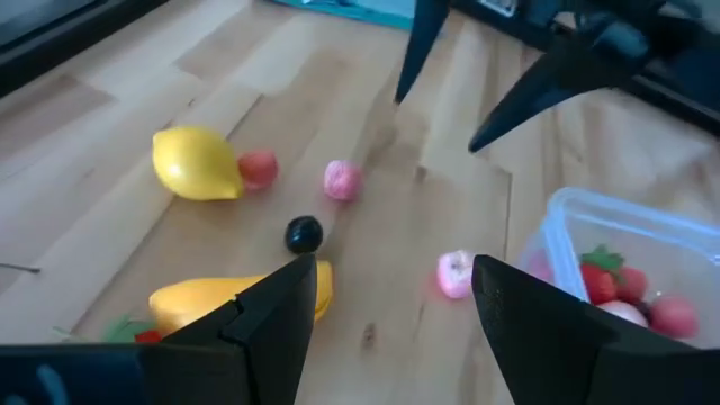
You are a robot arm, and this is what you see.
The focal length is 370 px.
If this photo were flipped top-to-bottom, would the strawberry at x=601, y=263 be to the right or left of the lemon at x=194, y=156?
right
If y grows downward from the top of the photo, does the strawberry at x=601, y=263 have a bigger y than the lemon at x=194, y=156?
yes
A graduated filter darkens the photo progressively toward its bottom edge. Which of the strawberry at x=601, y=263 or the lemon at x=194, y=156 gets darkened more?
the strawberry
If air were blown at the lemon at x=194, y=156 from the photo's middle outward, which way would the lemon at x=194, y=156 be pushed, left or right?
left
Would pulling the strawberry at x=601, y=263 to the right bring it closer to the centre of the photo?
no
